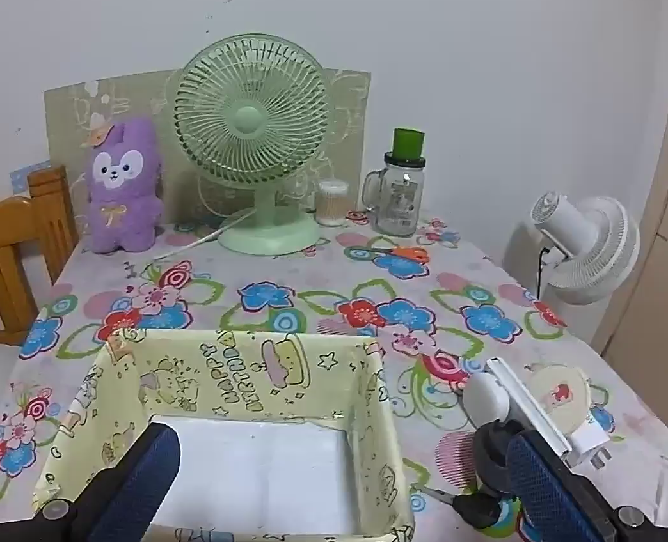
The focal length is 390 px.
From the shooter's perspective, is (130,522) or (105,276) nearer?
(130,522)

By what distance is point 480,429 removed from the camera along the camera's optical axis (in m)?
0.284

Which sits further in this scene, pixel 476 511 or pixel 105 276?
pixel 105 276

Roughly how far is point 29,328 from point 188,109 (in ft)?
1.898

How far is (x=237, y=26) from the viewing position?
0.565 meters

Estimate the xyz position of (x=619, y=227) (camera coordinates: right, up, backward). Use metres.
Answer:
(0.640, 0.118, -0.718)

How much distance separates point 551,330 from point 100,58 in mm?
818

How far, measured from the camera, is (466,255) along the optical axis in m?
0.644

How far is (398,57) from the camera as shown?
2.193ft

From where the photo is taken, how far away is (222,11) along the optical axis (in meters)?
0.543

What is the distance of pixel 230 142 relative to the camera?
0.469m

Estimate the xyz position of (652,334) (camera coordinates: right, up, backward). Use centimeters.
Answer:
(110.0, -18.4, -101.9)

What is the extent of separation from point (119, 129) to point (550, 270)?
948mm

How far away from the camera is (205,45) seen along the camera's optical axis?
566 mm

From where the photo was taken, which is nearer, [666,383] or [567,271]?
[567,271]

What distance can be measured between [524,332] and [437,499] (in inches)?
11.02

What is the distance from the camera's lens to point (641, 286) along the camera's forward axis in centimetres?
106.3

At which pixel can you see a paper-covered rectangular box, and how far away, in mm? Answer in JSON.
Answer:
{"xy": [235, 379], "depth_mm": 277}
